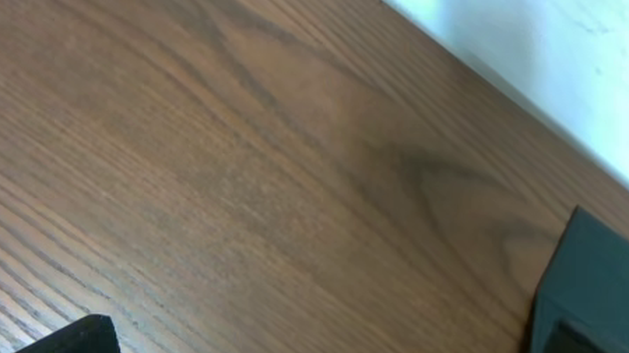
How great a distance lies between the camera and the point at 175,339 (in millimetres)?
299

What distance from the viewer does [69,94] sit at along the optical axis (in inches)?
12.42

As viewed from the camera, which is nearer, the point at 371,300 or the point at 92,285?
the point at 92,285

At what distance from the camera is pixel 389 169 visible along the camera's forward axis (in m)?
0.343

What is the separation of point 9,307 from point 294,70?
0.247 metres

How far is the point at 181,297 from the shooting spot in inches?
11.97

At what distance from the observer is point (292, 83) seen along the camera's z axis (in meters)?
0.343

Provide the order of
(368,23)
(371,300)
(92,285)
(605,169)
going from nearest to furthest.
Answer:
(92,285), (371,300), (368,23), (605,169)

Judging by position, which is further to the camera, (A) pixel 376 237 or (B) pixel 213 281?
(A) pixel 376 237

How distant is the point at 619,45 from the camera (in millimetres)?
298

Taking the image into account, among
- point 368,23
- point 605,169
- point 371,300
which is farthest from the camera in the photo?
point 605,169

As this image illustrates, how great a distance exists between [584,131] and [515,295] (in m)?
0.153

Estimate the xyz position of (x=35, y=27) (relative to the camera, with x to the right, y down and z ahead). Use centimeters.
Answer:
(-19.4, -10.4, 32.0)

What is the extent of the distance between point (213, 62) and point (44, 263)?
0.177m

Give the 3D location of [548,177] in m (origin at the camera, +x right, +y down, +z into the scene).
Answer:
(0.191, 0.001, 0.364)

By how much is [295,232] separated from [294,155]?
0.056 meters

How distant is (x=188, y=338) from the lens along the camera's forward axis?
300mm

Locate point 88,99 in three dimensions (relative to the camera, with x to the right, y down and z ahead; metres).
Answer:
(-0.156, -0.053, 0.317)

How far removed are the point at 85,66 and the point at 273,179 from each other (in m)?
0.152

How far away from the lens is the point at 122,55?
32.6 cm

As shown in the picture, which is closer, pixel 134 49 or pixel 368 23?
pixel 134 49

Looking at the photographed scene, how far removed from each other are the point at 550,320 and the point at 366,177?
0.589 ft

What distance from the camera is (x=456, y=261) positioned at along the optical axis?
33.9 cm
